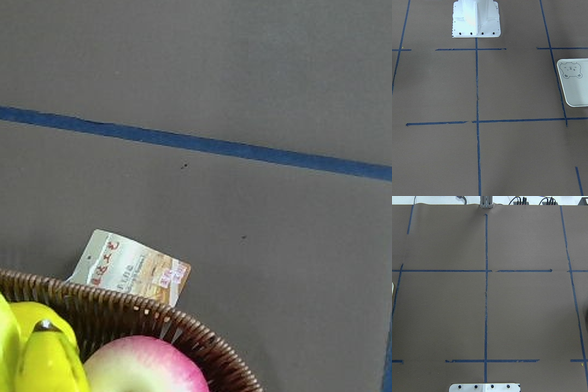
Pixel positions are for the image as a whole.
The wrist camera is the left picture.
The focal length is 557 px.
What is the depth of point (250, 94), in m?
0.394
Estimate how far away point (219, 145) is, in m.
0.390
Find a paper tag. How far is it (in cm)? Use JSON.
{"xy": [128, 268], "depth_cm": 37.2}
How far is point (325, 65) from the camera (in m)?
0.393
